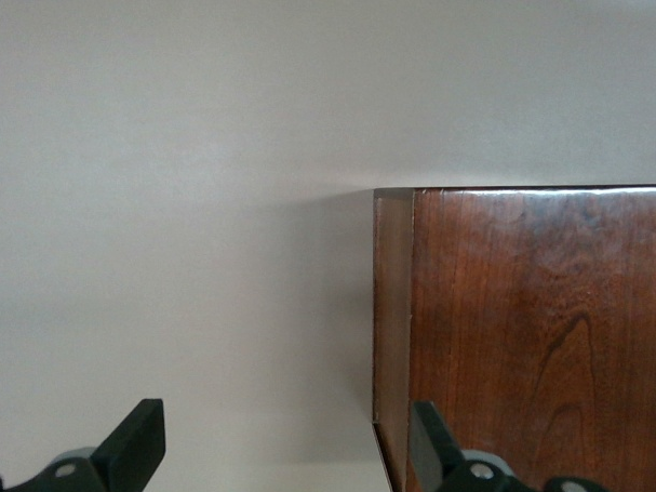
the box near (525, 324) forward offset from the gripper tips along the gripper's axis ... 8.5 in
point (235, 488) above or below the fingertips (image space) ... below
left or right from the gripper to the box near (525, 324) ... right
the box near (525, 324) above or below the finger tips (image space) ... above
